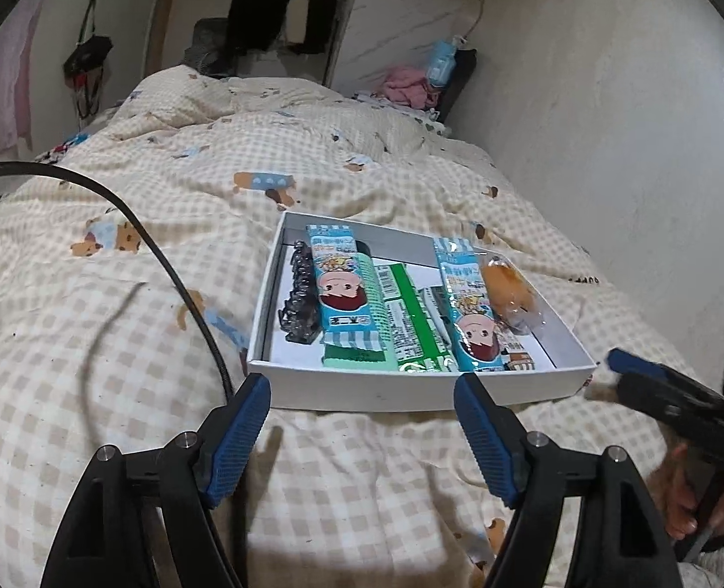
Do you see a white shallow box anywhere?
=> yes
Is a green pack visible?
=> yes
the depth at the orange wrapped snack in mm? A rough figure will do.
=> 250
